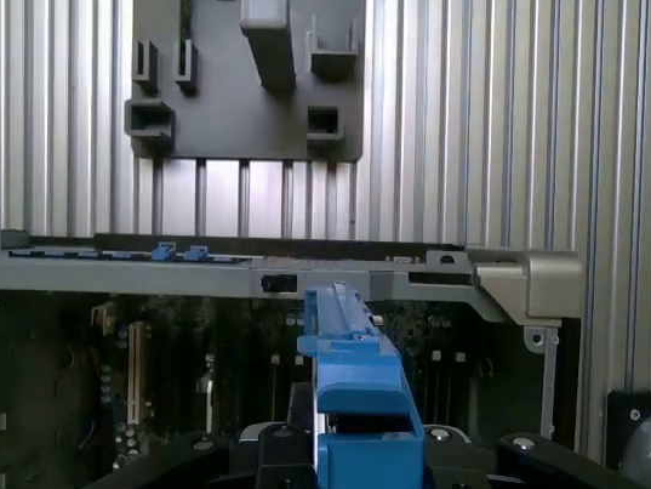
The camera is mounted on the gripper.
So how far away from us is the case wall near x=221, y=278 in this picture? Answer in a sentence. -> In this image, the depth of the case wall near x=221, y=278 is roughly 25.9 centimeters.
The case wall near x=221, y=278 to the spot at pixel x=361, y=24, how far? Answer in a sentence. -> The case wall near x=221, y=278 and the spot at pixel x=361, y=24 are 28.8 centimeters apart.
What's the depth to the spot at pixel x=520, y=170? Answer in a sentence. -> The spot at pixel x=520, y=170 lies at roughly 43.8 centimeters from the camera.
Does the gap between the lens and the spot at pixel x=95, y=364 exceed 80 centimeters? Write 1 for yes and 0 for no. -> 0
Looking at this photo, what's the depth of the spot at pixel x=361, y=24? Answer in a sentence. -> Along the camera's viewing axis, the spot at pixel x=361, y=24 is 42.8 centimeters out.
